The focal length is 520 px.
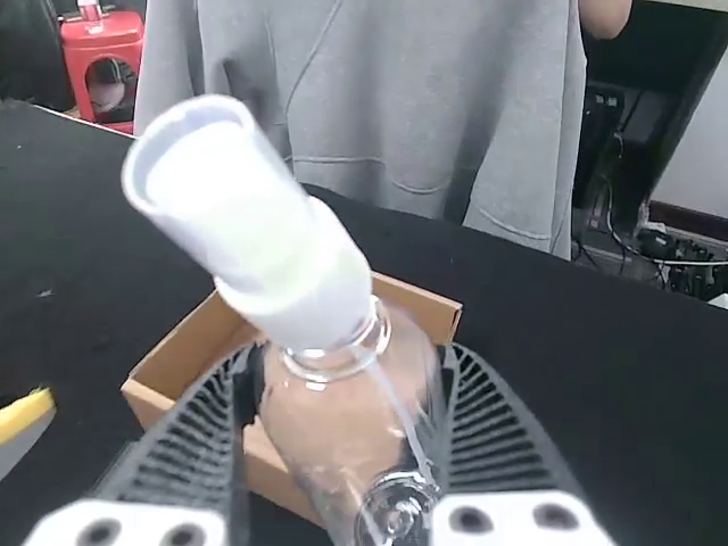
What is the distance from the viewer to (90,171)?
520 millimetres

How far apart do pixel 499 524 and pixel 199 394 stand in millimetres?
63

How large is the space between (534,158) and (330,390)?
1.661 feet

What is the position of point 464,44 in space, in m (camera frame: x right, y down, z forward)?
(0.107, -0.223, 0.520)

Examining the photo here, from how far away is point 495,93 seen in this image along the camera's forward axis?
55.6 cm

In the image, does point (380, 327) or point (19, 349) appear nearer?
point (380, 327)

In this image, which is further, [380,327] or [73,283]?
[73,283]

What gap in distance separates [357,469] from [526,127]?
0.504 m

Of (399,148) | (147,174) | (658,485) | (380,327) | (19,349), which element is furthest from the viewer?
(399,148)

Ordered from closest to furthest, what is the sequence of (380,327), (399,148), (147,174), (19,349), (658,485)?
(147,174) < (380,327) < (658,485) < (19,349) < (399,148)

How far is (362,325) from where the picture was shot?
10.3cm

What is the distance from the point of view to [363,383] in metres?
0.107

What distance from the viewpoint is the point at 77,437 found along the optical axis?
0.320 m

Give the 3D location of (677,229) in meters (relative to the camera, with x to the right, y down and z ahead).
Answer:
(0.824, -0.098, 1.337)

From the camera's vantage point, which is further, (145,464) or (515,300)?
(515,300)

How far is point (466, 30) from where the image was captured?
0.511 meters

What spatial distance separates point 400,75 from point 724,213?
1.147 meters

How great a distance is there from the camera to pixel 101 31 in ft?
3.825

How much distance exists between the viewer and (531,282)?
1.349ft

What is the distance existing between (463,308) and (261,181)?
13.09 inches

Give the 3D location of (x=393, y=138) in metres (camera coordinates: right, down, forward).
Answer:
(0.041, -0.150, 0.600)

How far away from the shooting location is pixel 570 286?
0.408 m

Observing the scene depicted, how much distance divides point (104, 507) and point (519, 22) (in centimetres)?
54.2
